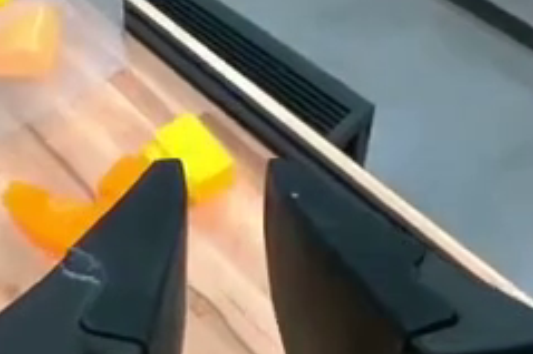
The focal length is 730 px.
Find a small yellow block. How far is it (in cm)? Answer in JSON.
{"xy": [197, 136], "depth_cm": 59.5}
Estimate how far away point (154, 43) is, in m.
0.706
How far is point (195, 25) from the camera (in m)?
1.190
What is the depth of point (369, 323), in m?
0.068
